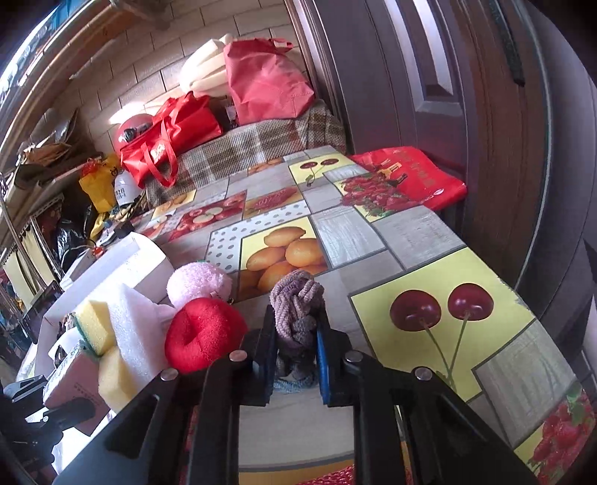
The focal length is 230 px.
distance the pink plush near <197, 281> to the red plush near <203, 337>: 78mm
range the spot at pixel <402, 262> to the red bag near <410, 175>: 455mm
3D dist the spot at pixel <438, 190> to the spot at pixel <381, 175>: 180mm
